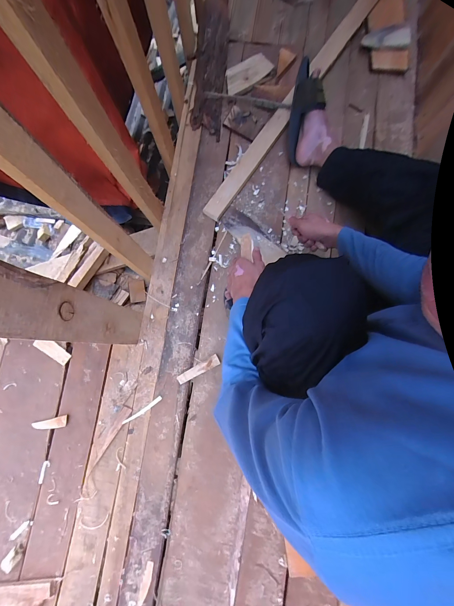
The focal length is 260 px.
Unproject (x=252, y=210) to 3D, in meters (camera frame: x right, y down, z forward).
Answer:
(0.075, -0.275, 0.787)

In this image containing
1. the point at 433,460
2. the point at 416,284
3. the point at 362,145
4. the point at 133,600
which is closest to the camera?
the point at 433,460

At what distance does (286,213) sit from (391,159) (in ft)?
0.897

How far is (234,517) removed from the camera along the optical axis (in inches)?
26.77

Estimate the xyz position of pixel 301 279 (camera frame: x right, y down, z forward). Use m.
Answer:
(0.079, -0.025, 0.280)

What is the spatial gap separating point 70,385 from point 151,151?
123.1 cm

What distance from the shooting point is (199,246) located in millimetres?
773

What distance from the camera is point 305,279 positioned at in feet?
0.922

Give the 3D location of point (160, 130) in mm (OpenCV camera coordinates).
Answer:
(-180, -465, 711)

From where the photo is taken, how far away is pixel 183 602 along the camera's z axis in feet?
2.152

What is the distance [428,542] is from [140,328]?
2.386ft

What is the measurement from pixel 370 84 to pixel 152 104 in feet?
2.183

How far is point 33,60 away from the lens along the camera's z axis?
1.084 feet

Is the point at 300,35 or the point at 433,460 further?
the point at 300,35

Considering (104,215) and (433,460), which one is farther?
(104,215)

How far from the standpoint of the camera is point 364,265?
527mm

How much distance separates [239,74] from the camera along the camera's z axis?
2.636ft

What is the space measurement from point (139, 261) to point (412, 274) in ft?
1.932

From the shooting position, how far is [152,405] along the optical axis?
2.368ft

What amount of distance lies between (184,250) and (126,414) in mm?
489

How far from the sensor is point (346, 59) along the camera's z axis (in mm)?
823

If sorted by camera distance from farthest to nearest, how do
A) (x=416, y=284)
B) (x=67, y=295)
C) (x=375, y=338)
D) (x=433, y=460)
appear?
(x=416, y=284) > (x=67, y=295) > (x=375, y=338) > (x=433, y=460)

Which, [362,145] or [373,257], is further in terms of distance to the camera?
[362,145]
